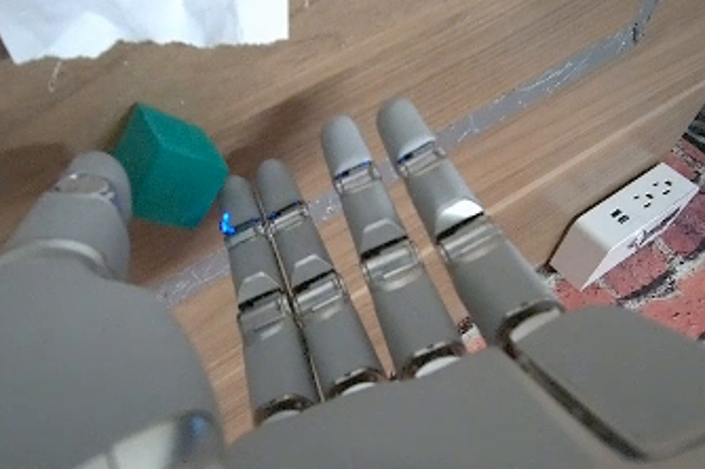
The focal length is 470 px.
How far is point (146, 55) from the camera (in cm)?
13.7
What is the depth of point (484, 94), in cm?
24.6
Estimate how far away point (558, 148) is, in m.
0.341
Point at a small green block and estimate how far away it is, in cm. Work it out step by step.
Position in the image: (169, 155)
Endpoints: (116, 147), (215, 194)
Size in pixels = √((215 - 116)² + (194 - 147)²) = 110 px
Actual size ≈ 3.2 cm
Depth = focal length · actual size / size in pixels = 470 · 3.2 / 110 = 13.7 cm
